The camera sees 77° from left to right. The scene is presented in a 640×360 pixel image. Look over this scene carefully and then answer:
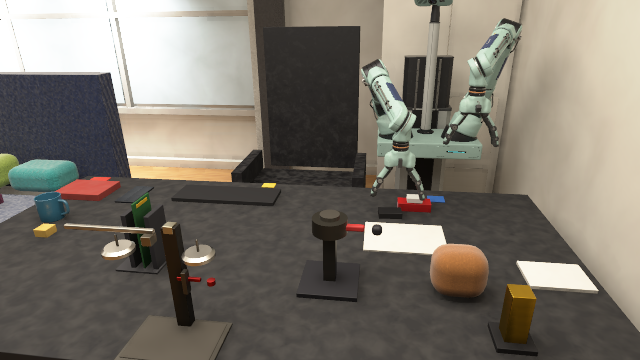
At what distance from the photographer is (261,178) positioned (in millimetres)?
2507

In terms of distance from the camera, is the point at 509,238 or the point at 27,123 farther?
the point at 27,123

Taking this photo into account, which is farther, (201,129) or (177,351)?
(201,129)

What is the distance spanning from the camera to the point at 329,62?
7.778ft

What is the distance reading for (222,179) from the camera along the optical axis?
4079mm

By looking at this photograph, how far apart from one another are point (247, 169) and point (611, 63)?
5.611ft

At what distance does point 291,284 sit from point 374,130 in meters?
3.032

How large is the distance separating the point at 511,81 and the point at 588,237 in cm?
120.7

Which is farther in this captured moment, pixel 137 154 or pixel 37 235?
pixel 137 154

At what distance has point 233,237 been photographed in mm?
1455

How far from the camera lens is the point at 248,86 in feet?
12.933

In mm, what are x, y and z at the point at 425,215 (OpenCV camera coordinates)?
(415, 140, 1596)

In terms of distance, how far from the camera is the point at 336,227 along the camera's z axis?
3.556 ft

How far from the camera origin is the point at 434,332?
3.299 feet

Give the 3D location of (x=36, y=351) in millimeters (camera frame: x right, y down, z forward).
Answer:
(-673, 407, 964)

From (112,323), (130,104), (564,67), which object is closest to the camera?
(112,323)

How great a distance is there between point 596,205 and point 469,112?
1.756 feet

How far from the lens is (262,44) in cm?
367.8

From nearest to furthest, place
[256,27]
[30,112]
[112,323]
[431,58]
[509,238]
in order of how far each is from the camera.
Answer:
[112,323]
[509,238]
[431,58]
[30,112]
[256,27]

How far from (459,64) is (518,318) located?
1780 millimetres

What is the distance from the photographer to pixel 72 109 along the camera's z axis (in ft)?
7.675

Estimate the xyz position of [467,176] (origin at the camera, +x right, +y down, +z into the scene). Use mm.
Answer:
(940, -22, 2588)

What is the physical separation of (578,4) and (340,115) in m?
1.289
